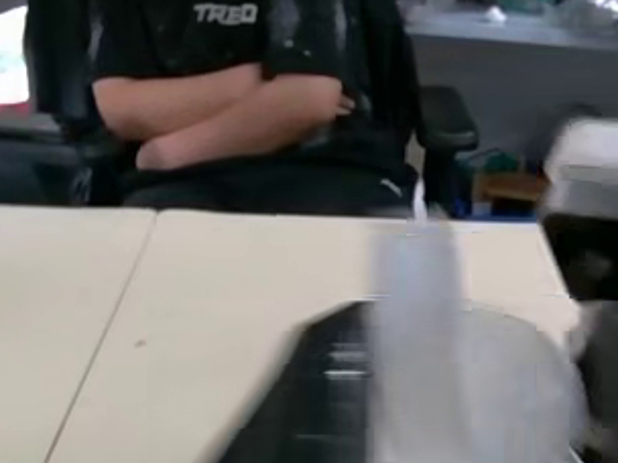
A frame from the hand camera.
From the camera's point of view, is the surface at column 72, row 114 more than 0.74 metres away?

Yes

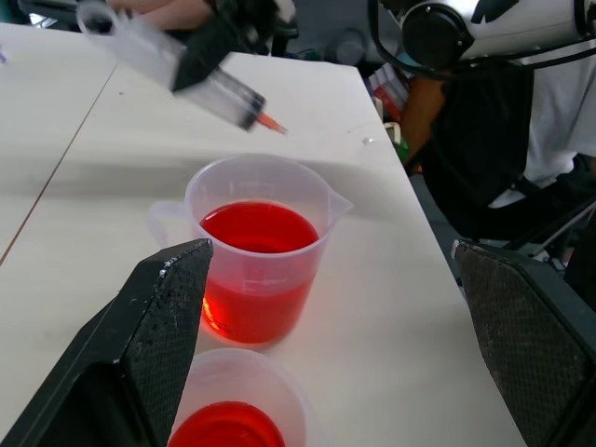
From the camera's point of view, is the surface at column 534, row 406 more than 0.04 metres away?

Yes

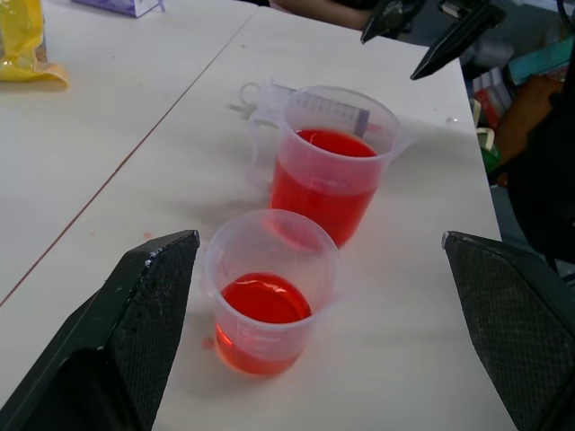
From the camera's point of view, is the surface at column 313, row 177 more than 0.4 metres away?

No

